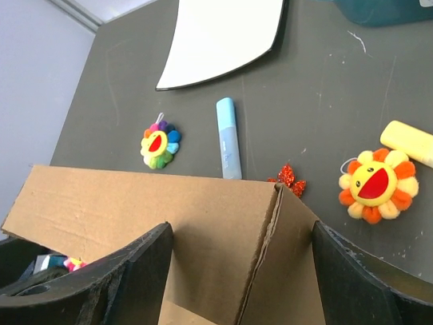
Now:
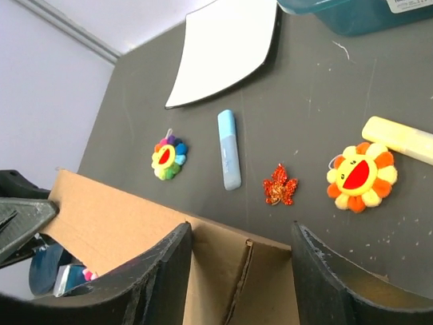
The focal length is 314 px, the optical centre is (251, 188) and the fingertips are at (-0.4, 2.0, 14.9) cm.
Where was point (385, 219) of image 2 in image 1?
[401, 233]
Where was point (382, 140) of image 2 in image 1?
[403, 148]
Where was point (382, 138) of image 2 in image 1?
[403, 146]
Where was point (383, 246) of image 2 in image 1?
[398, 260]
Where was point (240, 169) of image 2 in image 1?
[240, 165]
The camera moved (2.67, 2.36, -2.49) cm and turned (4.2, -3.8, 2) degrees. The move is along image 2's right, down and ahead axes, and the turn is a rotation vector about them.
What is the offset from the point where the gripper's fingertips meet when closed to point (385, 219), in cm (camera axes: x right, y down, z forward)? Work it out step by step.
Same point in image 1: (401, 233)
Lens distortion: small
Corrected for the turn = (401, 233) rotated by (-4.2, 3.8, -2) degrees = (432, 253)
Disparity in x = 432 - 385 = 47 px
Pixels from centre = 432 - 251 = 181 px
Depth = (focal length * move right - pixels from centre * move ahead) / disparity = (314 * 2.67 - 181 * (-2.49)) / 47 = (838.38 - (-450.69)) / 47 = 1289.07 / 47 = 27.4 cm
Right of the camera = (x - centre x) * depth / focal length = (385 - 251) * 27.4 / 314 = 11.7 cm
Down from the camera = (y - centre y) * depth / focal length = (219 - 188) * 27.4 / 314 = 2.7 cm
Offset = (right, down, depth) - fingertips = (11.7, 2.7, 27.4) - (-0.4, 2.0, 14.9) = (12.1, 0.7, 12.5) cm
Between the fingers? no
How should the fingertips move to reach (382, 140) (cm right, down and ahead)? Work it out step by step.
Same point in image 1: (403, 148)
Lens distortion: small
Corrected for the turn = (403, 148) rotated by (-4.2, 3.8, -2) degrees = (427, 164)
Disparity in x = 427 - 382 = 45 px
Pixels from centre = 427 - 251 = 176 px
Depth = (focal length * move right - pixels from centre * move ahead) / disparity = (314 * 2.67 - 176 * (-2.49)) / 45 = (838.38 - (-438.24)) / 45 = 1276.62 / 45 = 28.4 cm
Right of the camera = (x - centre x) * depth / focal length = (382 - 251) * 28.4 / 314 = 11.8 cm
Down from the camera = (y - centre y) * depth / focal length = (140 - 188) * 28.4 / 314 = -4.3 cm
Offset = (right, down, depth) - fingertips = (11.8, -4.3, 28.4) - (-0.4, 2.0, 14.9) = (12.2, -6.3, 13.5) cm
Between the fingers? no
